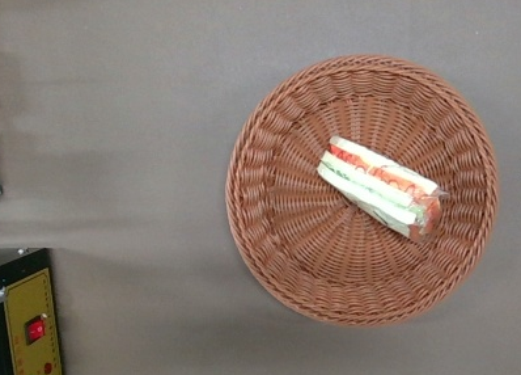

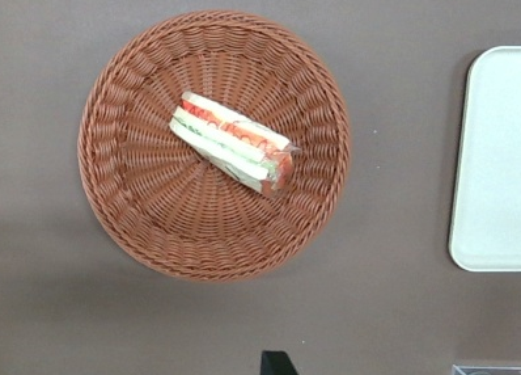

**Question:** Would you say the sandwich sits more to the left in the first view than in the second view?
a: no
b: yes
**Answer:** a: no

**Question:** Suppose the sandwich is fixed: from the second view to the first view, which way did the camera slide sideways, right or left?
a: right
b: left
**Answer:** b: left

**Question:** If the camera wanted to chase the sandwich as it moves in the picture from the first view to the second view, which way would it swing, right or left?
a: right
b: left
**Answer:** b: left

